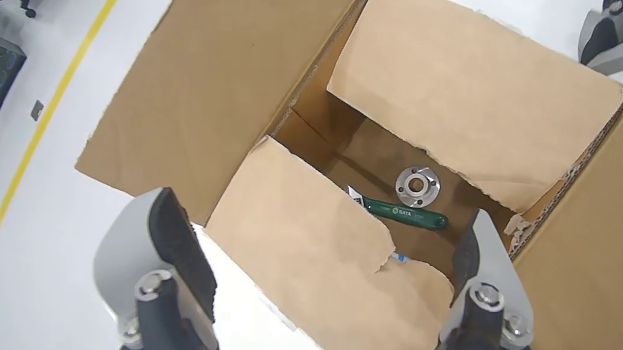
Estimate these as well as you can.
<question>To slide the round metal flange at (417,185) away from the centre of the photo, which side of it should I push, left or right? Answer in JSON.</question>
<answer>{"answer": "left"}</answer>
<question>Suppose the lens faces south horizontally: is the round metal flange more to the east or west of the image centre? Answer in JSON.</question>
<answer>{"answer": "west"}</answer>
